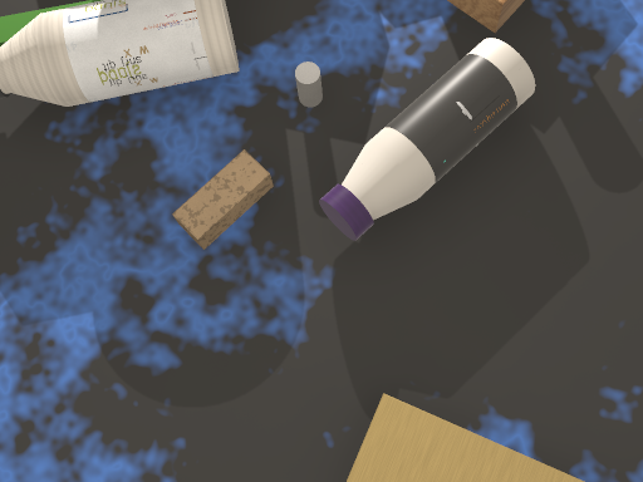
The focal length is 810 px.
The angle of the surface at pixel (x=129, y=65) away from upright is 32°.
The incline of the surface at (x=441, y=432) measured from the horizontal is 0°.
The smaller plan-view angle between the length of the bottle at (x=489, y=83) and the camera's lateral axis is 43°.
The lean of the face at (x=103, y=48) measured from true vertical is 59°.
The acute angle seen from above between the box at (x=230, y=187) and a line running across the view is 44°.
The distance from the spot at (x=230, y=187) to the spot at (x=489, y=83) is 15.4 centimetres.
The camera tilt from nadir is 18°.
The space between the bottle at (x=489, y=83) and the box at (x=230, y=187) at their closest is 3.3 centimetres.
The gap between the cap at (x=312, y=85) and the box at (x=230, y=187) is 4.9 centimetres.
